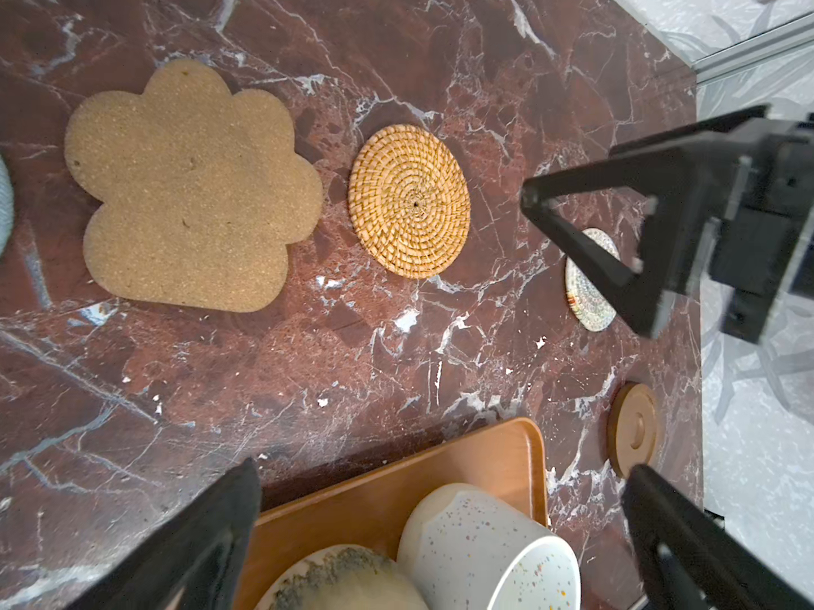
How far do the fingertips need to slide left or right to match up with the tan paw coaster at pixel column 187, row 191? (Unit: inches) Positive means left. +5.1
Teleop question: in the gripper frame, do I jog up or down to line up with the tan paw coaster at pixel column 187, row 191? up
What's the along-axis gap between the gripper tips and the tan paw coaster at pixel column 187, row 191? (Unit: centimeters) 13.4
